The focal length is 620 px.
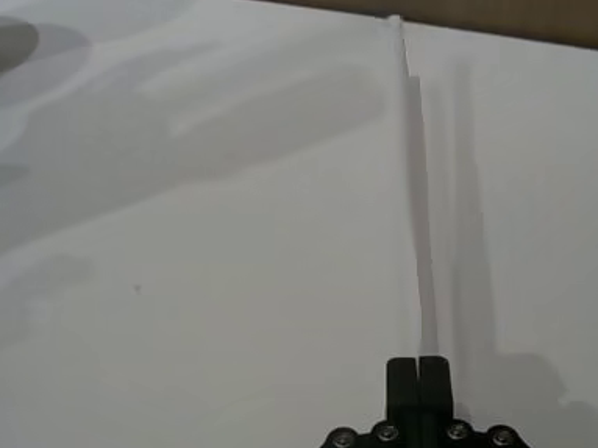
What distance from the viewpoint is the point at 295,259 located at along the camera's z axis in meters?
0.220

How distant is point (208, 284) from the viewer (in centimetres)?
21.7

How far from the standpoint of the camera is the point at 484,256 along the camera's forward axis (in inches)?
8.31

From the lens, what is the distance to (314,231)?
229 mm

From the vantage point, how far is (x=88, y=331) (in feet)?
0.688

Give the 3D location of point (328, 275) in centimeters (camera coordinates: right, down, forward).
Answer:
(1.1, 1.8, 21.4)

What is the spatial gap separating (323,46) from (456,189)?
0.405 ft

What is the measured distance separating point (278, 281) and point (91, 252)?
71mm

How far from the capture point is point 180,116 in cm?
28.7

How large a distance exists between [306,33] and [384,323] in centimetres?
18.9

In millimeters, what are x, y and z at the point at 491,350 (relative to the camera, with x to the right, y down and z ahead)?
(60, 39, 185)

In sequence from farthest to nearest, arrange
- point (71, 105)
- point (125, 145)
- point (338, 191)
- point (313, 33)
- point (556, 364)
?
1. point (313, 33)
2. point (71, 105)
3. point (125, 145)
4. point (338, 191)
5. point (556, 364)

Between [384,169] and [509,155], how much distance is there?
0.172ft

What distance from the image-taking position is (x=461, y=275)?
0.207 m

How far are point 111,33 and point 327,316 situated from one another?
0.743 feet

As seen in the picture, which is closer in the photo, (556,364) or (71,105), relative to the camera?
(556,364)

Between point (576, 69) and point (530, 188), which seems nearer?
point (530, 188)

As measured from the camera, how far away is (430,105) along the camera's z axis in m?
0.274

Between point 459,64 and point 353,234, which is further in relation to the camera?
point 459,64

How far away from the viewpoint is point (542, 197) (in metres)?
0.227

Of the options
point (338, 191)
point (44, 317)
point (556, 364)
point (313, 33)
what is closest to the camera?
point (556, 364)

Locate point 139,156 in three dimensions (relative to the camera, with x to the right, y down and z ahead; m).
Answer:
(-0.066, -0.028, 0.269)

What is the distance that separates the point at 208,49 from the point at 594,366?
24.3 centimetres
